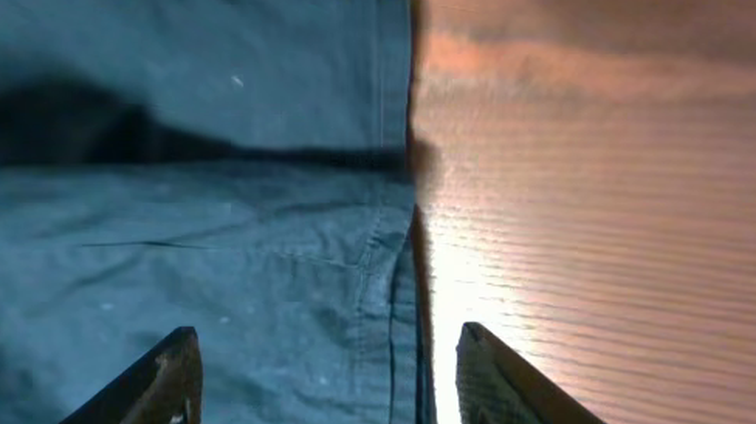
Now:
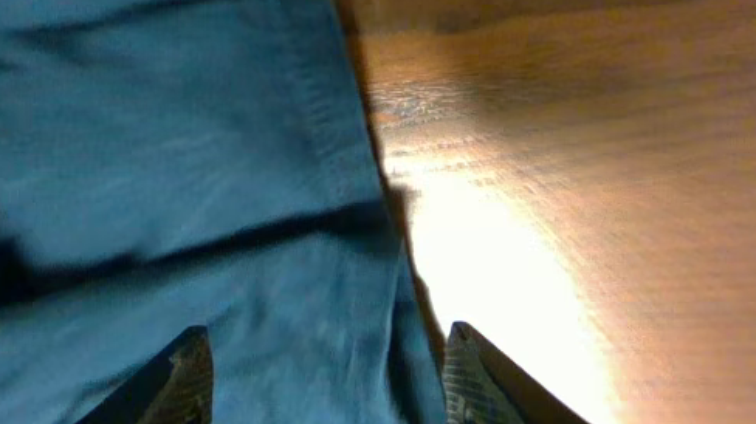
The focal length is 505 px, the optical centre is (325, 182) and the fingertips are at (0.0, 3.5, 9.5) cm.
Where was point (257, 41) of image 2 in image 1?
[356, 15]
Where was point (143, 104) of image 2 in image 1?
[270, 34]
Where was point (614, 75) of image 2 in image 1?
[577, 91]
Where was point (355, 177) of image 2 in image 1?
[393, 124]
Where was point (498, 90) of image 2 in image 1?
[501, 85]
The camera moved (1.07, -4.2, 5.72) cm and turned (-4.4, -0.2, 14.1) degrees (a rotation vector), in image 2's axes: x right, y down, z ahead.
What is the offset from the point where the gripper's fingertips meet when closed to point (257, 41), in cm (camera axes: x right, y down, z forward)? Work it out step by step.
Same point in image 1: (356, 15)
Lens distortion: small
With the camera's turn undone = (356, 15) rotated by (4.4, 0.2, -14.1) degrees = (311, -32)
Disparity in y = -32 - 41 = -73 px
Pixels from centre = -32 - 182 = -214 px
Depth = (focal length · move down - pixels from centre · move ahead) / disparity = (505 · (-4.2) - (-214) · 5.72) / (-73) = (-2121 - (-1224.08)) / (-73) = -896.92 / (-73) = 12.3 cm
Right of the camera = (x - centre x) · depth / focal length = (257 - 325) · 12.3 / 505 = -1.7 cm
Down from the camera = (y - centre y) · depth / focal length = (41 - 182) · 12.3 / 505 = -3.4 cm
From the fingertips = (right, down, depth) - fingertips = (-1.7, -3.4, 12.3) - (0.0, 3.5, 9.5) = (-1.7, -6.9, 2.8) cm
Would the fingertips close on that exact spot? no
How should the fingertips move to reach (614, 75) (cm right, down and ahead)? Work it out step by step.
Same point in image 1: (577, 91)
Lens distortion: small
With the camera's turn undone = (577, 91) rotated by (4.4, 0.2, -14.1) degrees = (549, -10)
Disparity in y = -10 - 75 = -85 px
Pixels from centre = -10 - 182 = -192 px
Depth = (focal length · move down - pixels from centre · move ahead) / disparity = (505 · (-4.2) - (-192) · 5.72) / (-85) = (-2121 - (-1098.24)) / (-85) = -1022.76 / (-85) = 12.0 cm
Right of the camera = (x - centre x) · depth / focal length = (614 - 325) · 12.0 / 505 = 6.9 cm
Down from the camera = (y - centre y) · depth / focal length = (75 - 182) · 12.0 / 505 = -2.5 cm
From the fingertips = (right, down, depth) - fingertips = (6.9, -2.5, 12.0) - (0.0, 3.5, 9.5) = (6.9, -6.0, 2.5) cm
Would the fingertips close on that exact spot? no
